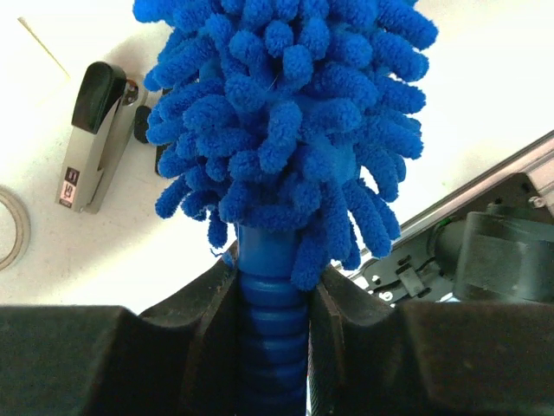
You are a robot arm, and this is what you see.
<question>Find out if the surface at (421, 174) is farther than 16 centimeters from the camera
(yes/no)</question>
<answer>yes</answer>
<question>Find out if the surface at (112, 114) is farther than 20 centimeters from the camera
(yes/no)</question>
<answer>yes</answer>
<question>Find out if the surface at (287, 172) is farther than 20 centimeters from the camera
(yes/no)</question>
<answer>no</answer>
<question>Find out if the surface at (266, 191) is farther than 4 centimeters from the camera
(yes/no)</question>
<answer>yes</answer>
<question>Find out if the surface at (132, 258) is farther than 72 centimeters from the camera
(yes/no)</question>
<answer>no</answer>
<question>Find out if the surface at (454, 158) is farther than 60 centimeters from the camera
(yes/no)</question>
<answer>no</answer>
